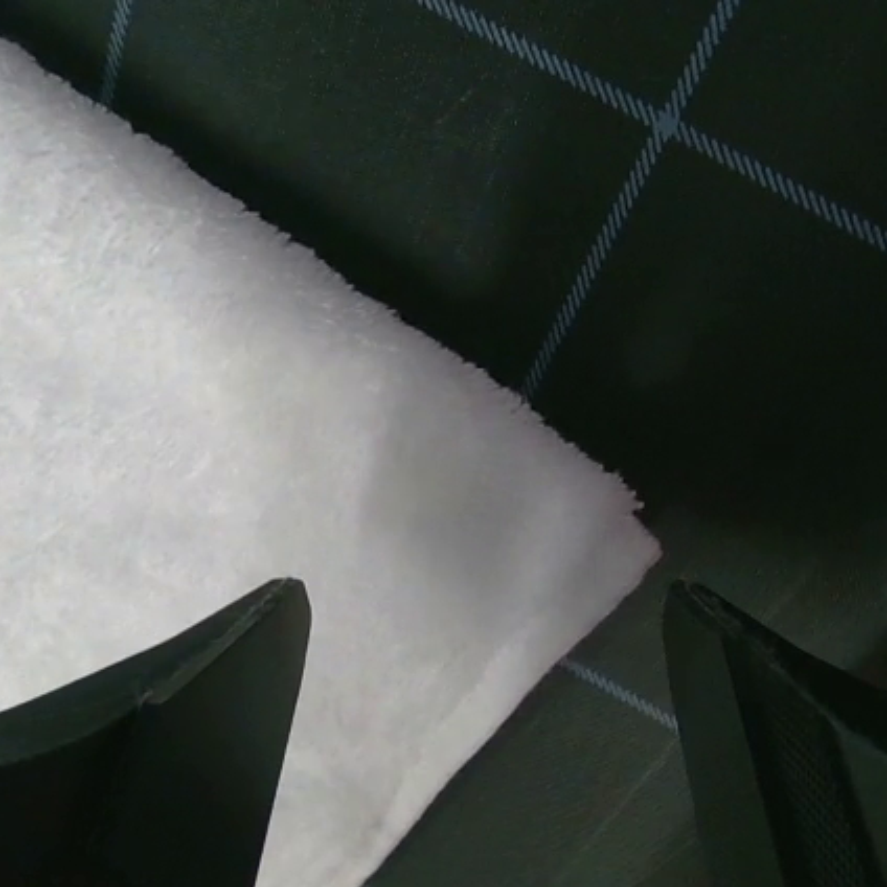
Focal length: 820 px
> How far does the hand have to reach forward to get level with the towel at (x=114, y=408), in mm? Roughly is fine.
50mm
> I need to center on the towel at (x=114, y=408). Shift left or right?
left
